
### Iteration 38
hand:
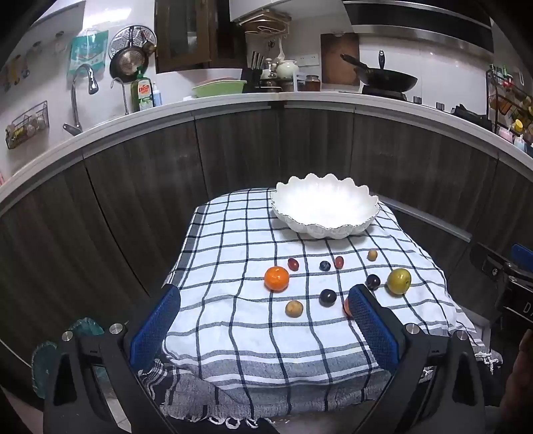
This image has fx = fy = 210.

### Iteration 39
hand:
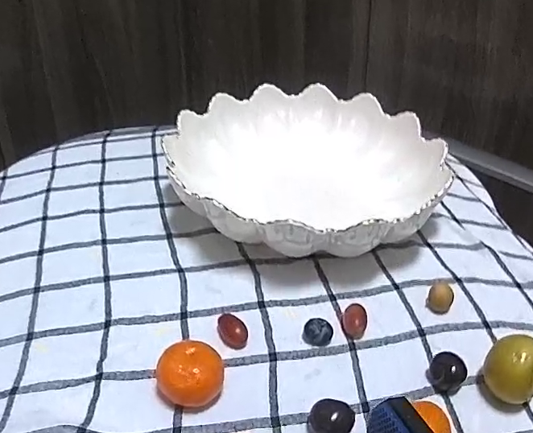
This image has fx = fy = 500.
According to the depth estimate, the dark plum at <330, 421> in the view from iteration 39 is 278 mm from the camera.
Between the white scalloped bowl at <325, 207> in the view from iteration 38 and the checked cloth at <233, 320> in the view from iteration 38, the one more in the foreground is the checked cloth.
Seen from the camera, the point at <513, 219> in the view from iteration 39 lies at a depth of 757 mm.
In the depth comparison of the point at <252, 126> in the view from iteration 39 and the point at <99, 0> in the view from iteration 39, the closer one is the point at <252, 126> in the view from iteration 39.
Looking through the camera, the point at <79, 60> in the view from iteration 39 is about 742 mm away.
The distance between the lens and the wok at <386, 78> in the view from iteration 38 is 581 mm.
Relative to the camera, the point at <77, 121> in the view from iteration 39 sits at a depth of 782 mm.
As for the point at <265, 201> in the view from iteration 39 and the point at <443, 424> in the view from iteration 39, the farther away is the point at <265, 201> in the view from iteration 39.
